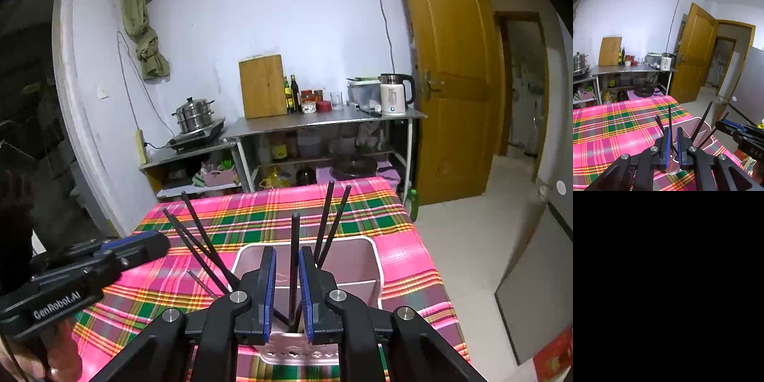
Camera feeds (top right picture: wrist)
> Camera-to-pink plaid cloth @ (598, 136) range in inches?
The depth of the pink plaid cloth @ (598, 136) is 11.2 in.
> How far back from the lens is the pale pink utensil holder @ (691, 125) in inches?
Judging by eye, the pale pink utensil holder @ (691, 125) is 11.8 in from the camera.
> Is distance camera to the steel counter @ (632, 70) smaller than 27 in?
nope
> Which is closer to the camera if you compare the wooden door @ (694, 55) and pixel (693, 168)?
Looking at the wooden door @ (694, 55) and pixel (693, 168), what sits nearer the lens is pixel (693, 168).
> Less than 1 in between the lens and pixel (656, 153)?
nope
